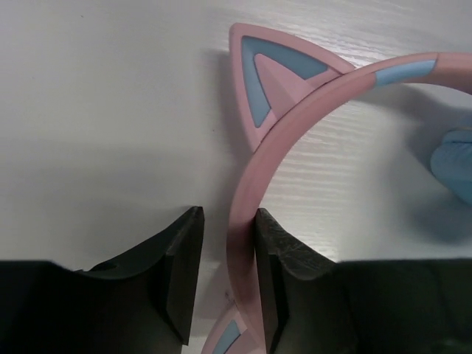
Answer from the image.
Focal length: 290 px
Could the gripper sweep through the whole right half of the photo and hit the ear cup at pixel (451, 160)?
Yes
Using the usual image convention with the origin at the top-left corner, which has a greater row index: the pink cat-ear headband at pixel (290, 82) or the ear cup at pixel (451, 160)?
The ear cup
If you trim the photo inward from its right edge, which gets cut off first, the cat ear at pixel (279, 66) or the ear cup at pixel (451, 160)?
The ear cup
